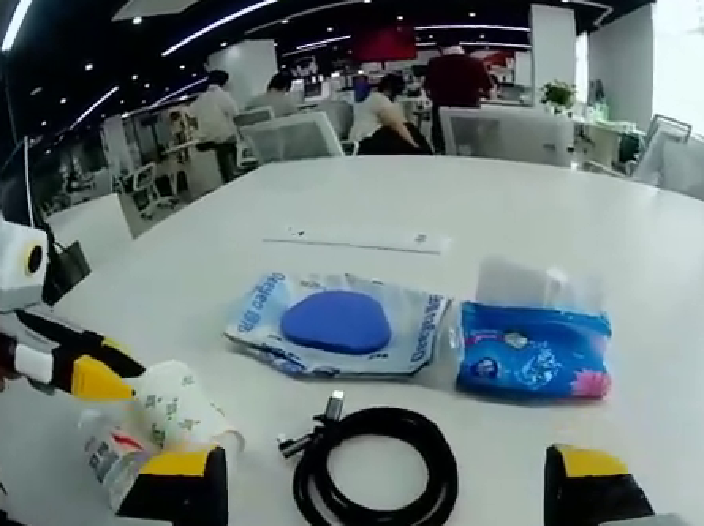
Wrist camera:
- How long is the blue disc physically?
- Around 11.0 centimetres.
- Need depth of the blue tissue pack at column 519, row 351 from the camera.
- Around 25.8 centimetres.
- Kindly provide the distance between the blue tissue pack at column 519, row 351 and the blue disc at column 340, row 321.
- Around 17.2 centimetres.
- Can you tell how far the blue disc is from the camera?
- Around 33.2 centimetres.
